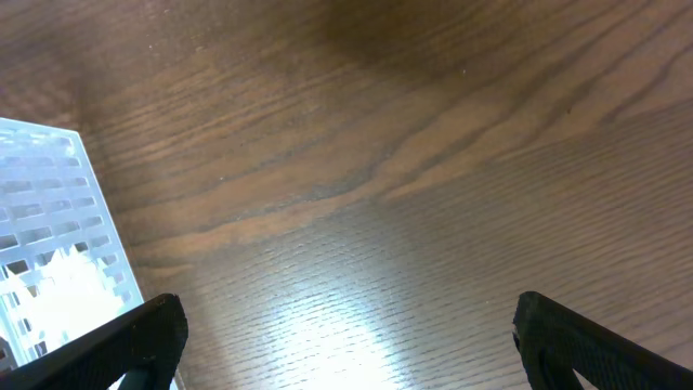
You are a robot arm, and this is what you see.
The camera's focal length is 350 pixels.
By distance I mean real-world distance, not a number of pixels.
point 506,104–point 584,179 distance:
69 millimetres
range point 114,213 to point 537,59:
299 millimetres
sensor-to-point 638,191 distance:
218 millimetres
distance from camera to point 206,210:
240 millimetres
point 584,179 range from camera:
220 millimetres
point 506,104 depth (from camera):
219 millimetres
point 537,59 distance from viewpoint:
215 millimetres
